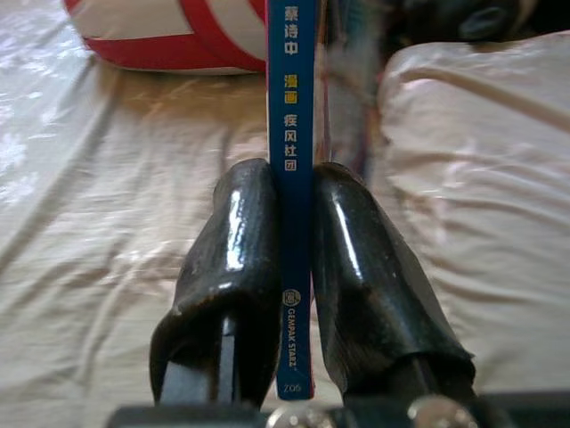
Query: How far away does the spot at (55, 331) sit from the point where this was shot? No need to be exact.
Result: Approx. 40 centimetres
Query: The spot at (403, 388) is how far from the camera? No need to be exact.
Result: Approx. 7 centimetres
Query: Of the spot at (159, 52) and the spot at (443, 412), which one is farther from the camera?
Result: The spot at (159, 52)
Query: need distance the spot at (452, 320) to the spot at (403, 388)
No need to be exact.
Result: Approx. 34 centimetres
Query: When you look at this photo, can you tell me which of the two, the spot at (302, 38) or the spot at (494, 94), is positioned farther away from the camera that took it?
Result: The spot at (494, 94)
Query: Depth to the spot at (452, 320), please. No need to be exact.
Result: Approx. 36 centimetres
